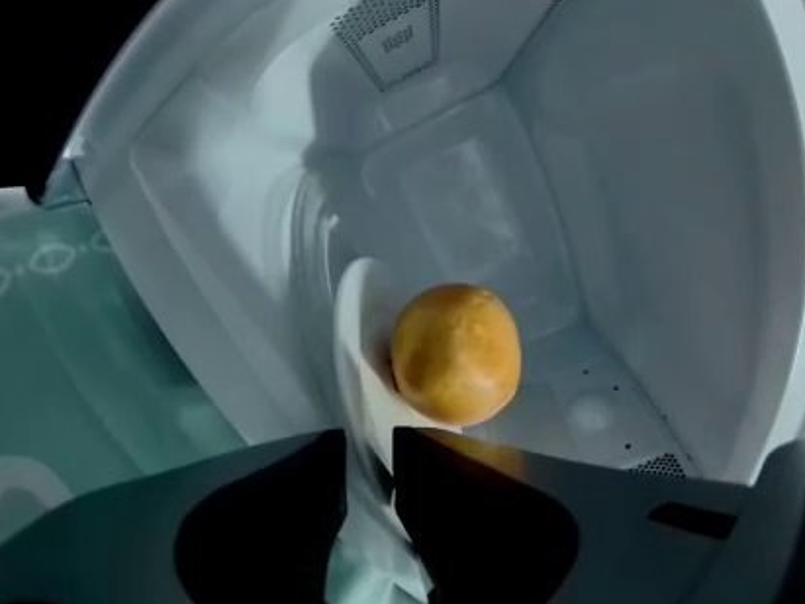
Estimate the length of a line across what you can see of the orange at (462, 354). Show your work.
Physical size ≈ 5.2 cm
Edges: (392, 354), (520, 354)
Apparent size = 520 − 392 = 128 px
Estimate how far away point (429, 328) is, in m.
0.111
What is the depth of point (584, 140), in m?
0.183
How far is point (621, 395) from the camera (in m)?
0.209
